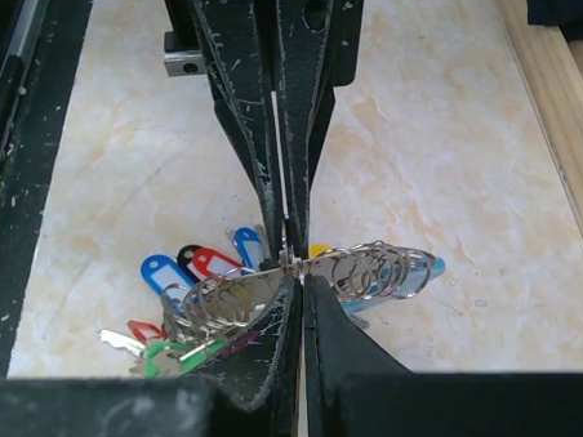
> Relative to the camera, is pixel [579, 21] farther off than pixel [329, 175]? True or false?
true
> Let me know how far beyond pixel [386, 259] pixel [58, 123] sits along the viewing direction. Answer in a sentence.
Along the optical axis, pixel [58, 123] is offset behind pixel [386, 259] by 20.9 centimeters.
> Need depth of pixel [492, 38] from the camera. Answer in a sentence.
From where the picture was taken, pixel [492, 38] is about 54.1 centimeters away.
